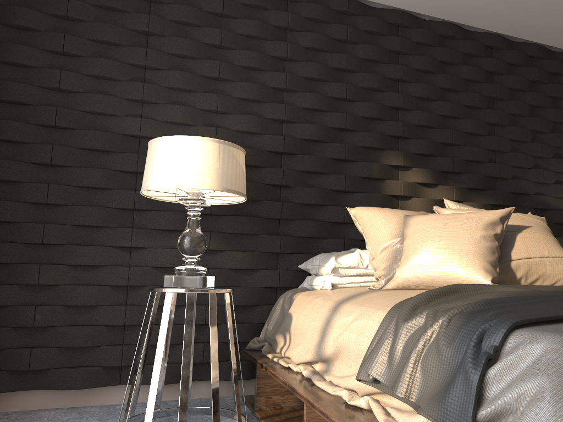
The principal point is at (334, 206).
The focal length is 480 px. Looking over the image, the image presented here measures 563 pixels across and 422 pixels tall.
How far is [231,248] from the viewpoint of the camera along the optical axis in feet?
8.91

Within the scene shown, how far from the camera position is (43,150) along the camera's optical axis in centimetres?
242

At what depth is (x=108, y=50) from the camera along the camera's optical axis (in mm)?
2626

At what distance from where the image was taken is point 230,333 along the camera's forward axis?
6.75 ft

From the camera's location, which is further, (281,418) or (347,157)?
(347,157)

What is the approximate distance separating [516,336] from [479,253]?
0.96m

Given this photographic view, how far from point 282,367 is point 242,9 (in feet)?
6.84

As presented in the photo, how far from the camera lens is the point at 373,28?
3.22 meters

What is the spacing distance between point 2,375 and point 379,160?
2.32 metres

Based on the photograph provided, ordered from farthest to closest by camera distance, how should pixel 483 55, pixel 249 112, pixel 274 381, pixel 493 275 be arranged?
pixel 483 55 → pixel 249 112 → pixel 274 381 → pixel 493 275

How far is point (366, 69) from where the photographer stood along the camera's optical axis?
3.20 metres

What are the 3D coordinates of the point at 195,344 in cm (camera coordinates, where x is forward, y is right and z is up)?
(257, -74, -73)

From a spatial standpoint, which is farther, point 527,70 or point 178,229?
point 527,70

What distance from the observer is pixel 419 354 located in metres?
1.23

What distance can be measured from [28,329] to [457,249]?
80.8 inches

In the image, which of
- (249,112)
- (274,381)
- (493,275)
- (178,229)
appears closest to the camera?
(493,275)

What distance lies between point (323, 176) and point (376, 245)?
29.1 inches

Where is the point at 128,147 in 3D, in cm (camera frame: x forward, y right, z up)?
(260, -111, 32)

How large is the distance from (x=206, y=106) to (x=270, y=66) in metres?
0.48

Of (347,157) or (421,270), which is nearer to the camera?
(421,270)

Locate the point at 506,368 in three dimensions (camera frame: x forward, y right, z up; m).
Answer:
(0.99, 0.35, -0.33)

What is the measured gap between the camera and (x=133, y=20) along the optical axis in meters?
2.67

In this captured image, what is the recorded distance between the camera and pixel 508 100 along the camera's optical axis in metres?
3.60
